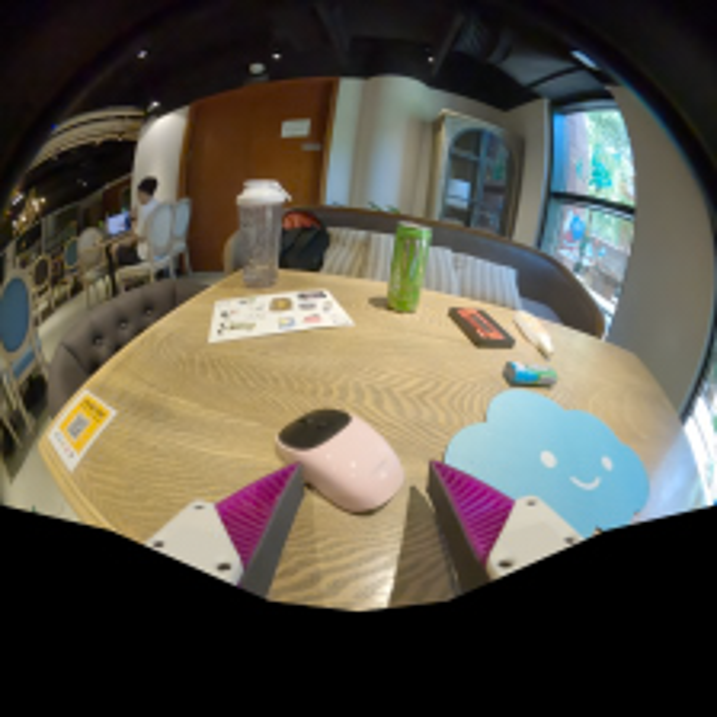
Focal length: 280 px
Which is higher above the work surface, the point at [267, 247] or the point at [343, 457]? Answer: The point at [267, 247].
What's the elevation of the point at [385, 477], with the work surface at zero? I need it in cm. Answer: Around 2.4 cm.
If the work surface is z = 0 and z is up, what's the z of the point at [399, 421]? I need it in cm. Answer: Around 0.0 cm.
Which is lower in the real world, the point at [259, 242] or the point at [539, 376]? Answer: The point at [539, 376].
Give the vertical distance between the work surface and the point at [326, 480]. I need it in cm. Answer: Around 2.2 cm.
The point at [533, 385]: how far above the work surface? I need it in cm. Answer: Around 0.0 cm.
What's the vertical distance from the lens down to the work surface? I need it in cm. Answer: Around 19.2 cm.
